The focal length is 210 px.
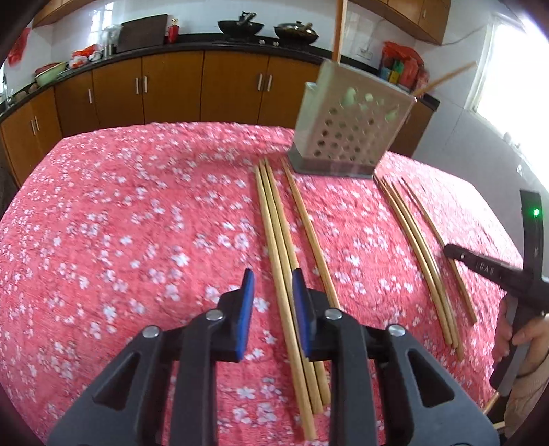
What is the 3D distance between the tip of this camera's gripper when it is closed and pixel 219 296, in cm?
4.2

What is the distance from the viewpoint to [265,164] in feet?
0.83

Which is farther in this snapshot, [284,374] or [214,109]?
[214,109]

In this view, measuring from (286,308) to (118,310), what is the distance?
0.396 ft

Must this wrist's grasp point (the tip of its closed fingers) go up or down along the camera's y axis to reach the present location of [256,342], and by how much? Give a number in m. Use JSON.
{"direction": "down", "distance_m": 0.042}

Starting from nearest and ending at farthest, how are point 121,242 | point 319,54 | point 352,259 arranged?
point 121,242
point 352,259
point 319,54

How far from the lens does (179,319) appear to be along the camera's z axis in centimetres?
11.9

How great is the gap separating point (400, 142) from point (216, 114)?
1560mm

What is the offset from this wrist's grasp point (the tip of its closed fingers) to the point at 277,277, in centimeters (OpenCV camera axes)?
(0.3, 0.5, 2.2)

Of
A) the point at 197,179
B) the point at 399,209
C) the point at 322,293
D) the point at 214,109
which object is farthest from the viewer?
the point at 214,109

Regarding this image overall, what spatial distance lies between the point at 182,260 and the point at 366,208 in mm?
209

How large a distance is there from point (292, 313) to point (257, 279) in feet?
0.12

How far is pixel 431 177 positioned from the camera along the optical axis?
0.39 meters

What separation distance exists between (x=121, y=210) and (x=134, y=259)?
2.44 inches

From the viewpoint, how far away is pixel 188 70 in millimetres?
891

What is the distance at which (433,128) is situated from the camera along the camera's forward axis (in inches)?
53.85

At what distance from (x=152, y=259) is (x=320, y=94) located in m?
0.22

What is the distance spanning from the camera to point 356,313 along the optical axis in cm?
14.6

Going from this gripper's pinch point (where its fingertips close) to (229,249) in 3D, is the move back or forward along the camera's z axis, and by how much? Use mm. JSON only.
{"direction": "forward", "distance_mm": 35}

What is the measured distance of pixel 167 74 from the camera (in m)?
0.87

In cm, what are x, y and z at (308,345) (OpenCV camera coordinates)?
(1.2, 4.4, 6.7)

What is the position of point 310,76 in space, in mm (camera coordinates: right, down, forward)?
(228, -921, 1071)

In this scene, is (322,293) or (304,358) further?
(304,358)

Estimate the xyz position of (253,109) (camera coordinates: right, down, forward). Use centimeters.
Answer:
(-13.2, -72.5, 119.5)

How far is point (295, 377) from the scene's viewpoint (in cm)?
10.6

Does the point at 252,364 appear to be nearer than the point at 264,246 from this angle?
Yes

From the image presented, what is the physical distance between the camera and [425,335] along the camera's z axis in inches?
5.35
